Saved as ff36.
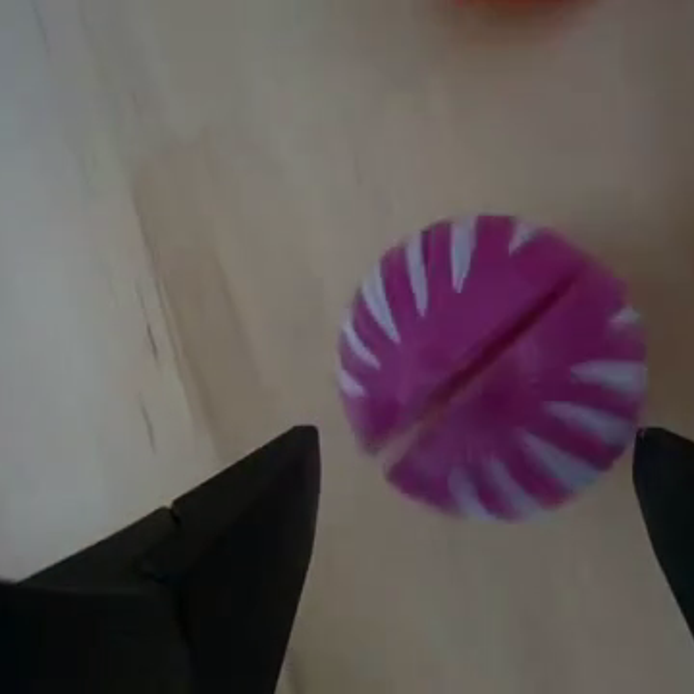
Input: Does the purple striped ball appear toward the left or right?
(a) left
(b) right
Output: (b) right
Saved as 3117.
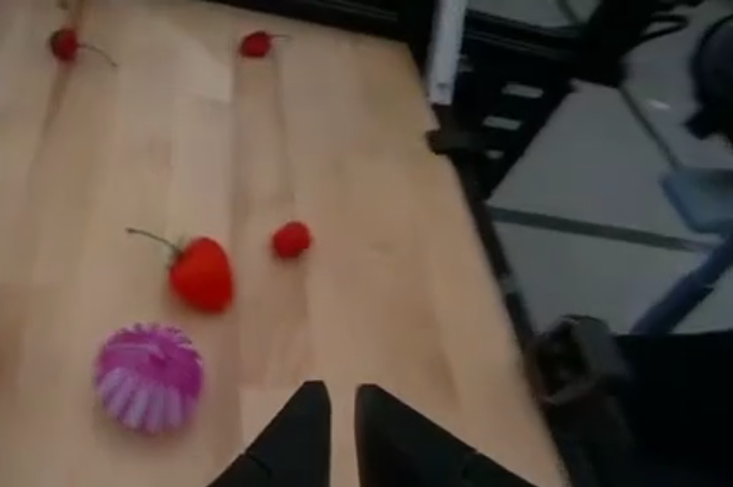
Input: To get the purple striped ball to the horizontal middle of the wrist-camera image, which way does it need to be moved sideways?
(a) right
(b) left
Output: (a) right
